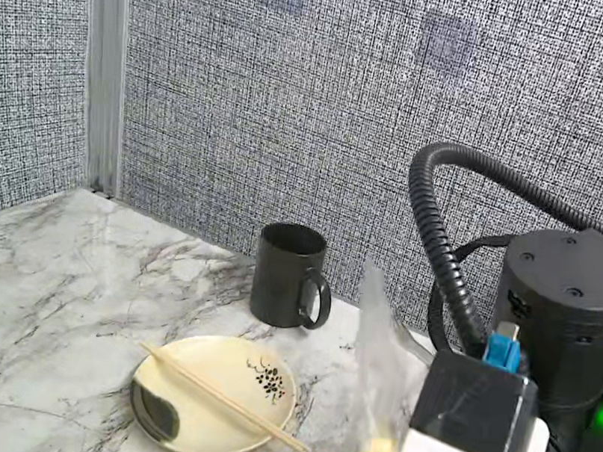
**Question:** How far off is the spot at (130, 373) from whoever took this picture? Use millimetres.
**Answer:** Around 498mm

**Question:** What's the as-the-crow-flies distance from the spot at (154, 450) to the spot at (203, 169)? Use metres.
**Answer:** Around 0.459m

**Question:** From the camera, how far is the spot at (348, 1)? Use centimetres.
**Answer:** Around 64.4cm

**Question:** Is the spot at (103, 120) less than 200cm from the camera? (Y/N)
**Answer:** Y

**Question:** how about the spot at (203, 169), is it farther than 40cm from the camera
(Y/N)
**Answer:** Y

